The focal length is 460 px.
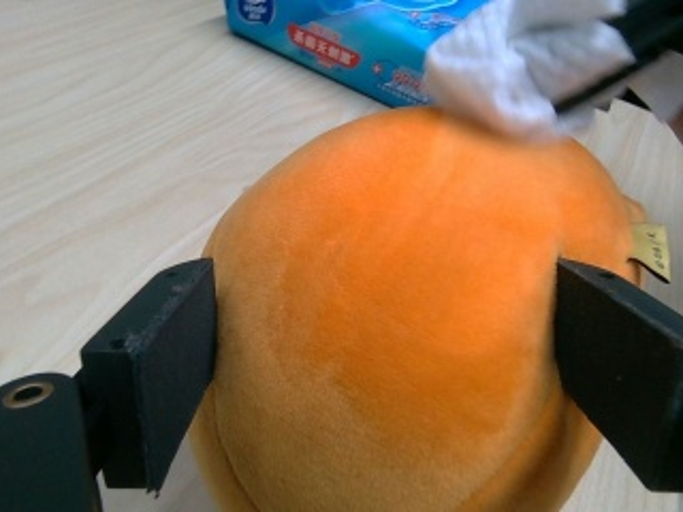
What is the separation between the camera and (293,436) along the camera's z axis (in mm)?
81

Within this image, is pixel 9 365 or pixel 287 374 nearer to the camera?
pixel 287 374

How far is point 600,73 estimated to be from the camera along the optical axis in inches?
4.01

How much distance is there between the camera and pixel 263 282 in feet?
0.30

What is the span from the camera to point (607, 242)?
95 millimetres

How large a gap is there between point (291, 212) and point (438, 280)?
0.105 ft

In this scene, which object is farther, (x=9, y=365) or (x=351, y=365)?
(x=9, y=365)

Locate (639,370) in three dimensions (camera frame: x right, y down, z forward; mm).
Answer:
(45, 17, 69)

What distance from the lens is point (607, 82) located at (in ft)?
0.35

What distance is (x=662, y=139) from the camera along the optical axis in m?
0.37

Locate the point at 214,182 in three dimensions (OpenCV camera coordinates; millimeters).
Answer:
(-68, -39, 247)

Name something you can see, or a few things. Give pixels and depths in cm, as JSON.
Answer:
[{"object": "ball", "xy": [395, 297], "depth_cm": 8.3}]

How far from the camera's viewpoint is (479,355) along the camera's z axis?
80 mm

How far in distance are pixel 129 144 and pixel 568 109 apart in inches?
8.94

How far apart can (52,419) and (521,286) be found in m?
0.07

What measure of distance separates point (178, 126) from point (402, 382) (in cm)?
24.4

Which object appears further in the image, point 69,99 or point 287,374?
point 69,99

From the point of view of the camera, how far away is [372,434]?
0.08 m
